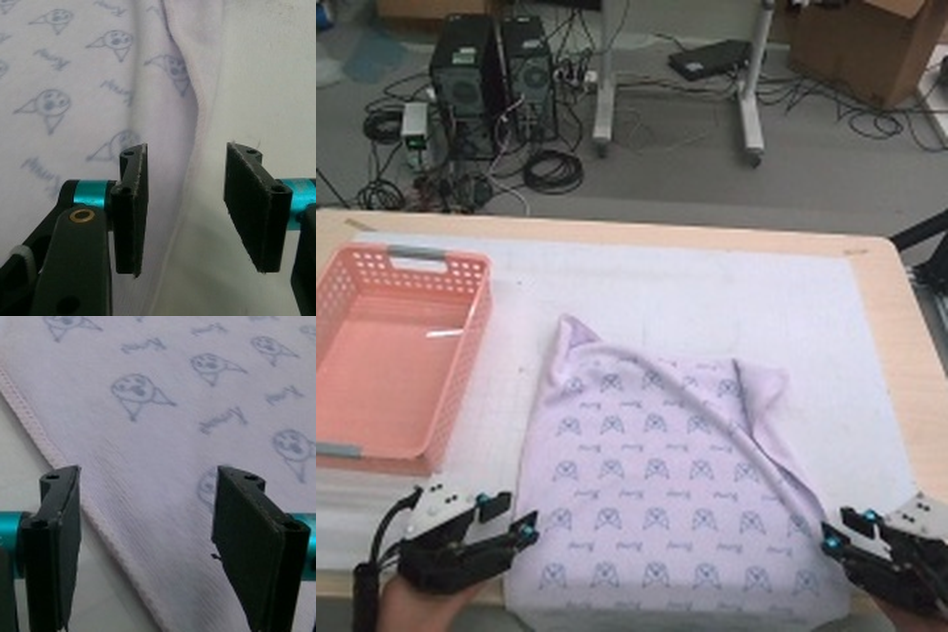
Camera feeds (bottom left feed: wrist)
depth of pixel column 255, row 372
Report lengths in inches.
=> Close to 8.3in.
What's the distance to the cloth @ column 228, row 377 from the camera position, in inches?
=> I'd estimate 7.8in.
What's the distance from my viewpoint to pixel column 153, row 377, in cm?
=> 17.9cm or so.
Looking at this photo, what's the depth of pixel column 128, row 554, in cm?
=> 11.7cm, roughly.
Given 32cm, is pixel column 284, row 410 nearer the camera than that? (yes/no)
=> Yes
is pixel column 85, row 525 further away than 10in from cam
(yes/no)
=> No
